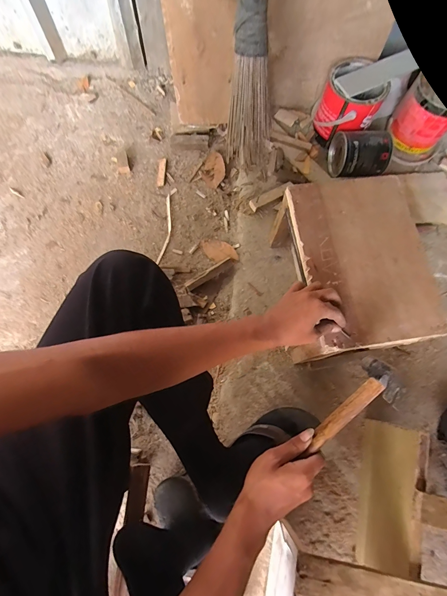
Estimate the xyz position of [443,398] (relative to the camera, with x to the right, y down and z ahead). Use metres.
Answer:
(0.492, 0.225, 0.682)

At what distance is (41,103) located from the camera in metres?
0.95

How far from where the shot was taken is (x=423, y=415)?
67.4 centimetres

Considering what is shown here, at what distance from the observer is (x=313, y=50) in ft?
2.58

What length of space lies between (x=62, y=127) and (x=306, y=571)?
1.21m

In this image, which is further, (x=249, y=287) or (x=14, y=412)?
(x=249, y=287)

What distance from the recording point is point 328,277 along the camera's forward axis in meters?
0.53

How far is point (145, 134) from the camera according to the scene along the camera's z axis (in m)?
0.92

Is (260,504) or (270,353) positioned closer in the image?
(260,504)

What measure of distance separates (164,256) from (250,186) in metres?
0.30

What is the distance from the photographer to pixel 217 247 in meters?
0.81

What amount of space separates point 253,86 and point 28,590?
898 mm

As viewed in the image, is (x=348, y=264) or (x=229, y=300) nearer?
(x=348, y=264)

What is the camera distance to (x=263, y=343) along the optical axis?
1.407 ft

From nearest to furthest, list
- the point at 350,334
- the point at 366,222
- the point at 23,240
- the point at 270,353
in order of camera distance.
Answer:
the point at 350,334
the point at 366,222
the point at 270,353
the point at 23,240

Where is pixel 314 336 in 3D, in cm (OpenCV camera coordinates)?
(13.7, 5.8, 45.7)

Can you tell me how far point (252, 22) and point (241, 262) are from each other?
19.29 inches

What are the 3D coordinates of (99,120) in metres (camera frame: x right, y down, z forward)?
(-0.380, -0.545, 0.937)

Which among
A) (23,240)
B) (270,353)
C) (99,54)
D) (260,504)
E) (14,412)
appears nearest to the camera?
(14,412)

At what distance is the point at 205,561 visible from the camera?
34.5cm

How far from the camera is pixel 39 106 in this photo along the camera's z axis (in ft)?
3.13

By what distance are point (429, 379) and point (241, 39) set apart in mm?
849

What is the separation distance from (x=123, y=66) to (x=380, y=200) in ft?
3.08
